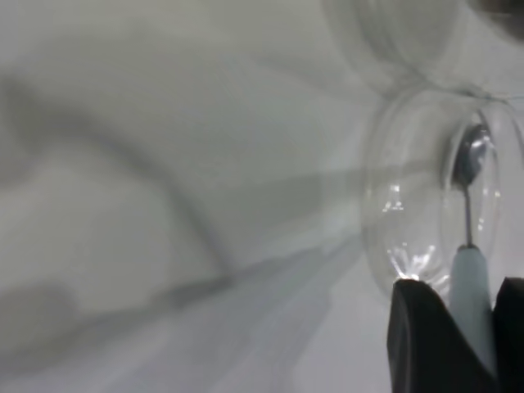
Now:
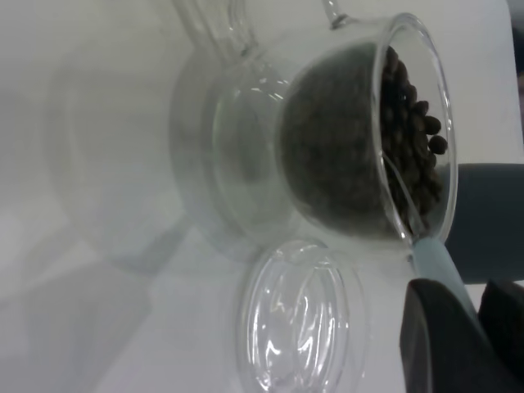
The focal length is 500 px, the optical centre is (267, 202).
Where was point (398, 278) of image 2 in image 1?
out of view
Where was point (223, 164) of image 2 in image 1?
out of view
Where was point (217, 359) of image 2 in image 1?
[338, 205]
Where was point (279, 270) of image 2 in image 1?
[419, 120]
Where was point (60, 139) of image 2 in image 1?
out of view
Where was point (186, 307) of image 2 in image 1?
[304, 128]
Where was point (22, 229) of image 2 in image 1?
out of view
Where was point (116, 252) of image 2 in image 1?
[223, 26]
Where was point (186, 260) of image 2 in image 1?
[308, 68]
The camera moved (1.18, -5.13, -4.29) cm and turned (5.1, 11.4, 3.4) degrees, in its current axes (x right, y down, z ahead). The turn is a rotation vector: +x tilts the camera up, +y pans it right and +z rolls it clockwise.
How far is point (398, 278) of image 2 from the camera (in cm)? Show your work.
Match in image 1: out of view, so can't triangulate
Depth by eye ≈ 37.8 cm
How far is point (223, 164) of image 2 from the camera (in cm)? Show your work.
Match in image 1: out of view, so can't triangulate
Depth by eye ≈ 22.4 cm
